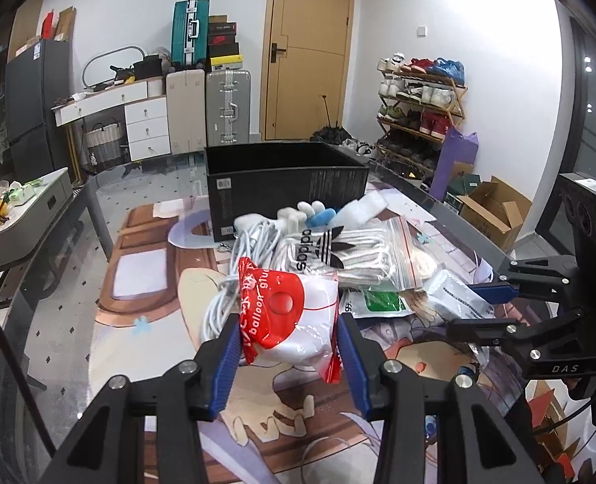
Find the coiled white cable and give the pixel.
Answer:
(232,277)

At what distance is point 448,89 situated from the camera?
1.132 metres

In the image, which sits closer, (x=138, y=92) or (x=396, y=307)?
(x=396, y=307)

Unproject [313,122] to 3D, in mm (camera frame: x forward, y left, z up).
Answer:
(2455, -169, 1300)

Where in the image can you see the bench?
(21, 224)

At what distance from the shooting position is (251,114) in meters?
2.194

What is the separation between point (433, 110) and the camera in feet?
4.200

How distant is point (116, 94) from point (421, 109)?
88.07 inches

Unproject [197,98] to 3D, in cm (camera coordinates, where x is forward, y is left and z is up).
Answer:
(152.3, 73.7, 109.2)

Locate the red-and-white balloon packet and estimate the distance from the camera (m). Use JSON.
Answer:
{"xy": [288, 310], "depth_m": 0.116}

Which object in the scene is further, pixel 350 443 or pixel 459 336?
pixel 459 336

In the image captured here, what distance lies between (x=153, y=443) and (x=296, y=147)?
34.7 centimetres

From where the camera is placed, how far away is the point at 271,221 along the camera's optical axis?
227 millimetres

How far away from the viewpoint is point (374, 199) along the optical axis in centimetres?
21.5

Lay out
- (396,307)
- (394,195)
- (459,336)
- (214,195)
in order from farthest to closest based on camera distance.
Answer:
(394,195) > (214,195) > (396,307) > (459,336)

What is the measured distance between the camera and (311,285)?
12.4cm

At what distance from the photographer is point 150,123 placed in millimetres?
1488

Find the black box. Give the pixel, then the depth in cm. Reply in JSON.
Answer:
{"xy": [287, 178], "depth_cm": 23.7}

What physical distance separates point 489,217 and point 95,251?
1.881m

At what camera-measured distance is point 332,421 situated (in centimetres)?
11.7

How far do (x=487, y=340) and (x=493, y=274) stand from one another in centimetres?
18.8
